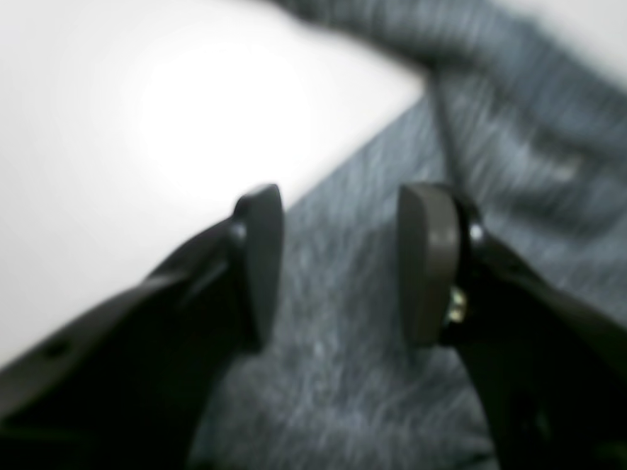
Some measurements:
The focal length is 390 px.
### Estimate depth: pixel [52, 18]. Reply in plain English.
The estimated depth of pixel [52, 18] from the camera is 4 inches.

### hey which is further back, pixel [312, 69] or pixel [8, 341]
Reply in plain English.
Between pixel [312, 69] and pixel [8, 341], the one lying at greater depth is pixel [312, 69].

### From the camera's point of view, is pixel [532, 30] or pixel [363, 73] farther away? Reply in plain English.
Measured from the camera, the farther of pixel [363, 73] and pixel [532, 30] is pixel [532, 30].

### I'd like the distance from the camera to pixel [330, 84]. Reply in plain English.
Pixel [330, 84] sits 5 inches from the camera.

### Tell me how far into the scene pixel [291, 3] sits, measured from the camera. Reply in plain English.
Seen from the camera, pixel [291, 3] lies at a depth of 5 inches.

### how far apart pixel [52, 18] and pixel [363, 73]
Reply in plain English.
The direct distance between pixel [52, 18] and pixel [363, 73] works out to 4 inches.

### If you stretched a string from pixel [291, 3] straight to pixel [8, 341], how long would it be? Reply in plain English.
The distance separating pixel [291, 3] and pixel [8, 341] is roughly 5 inches.

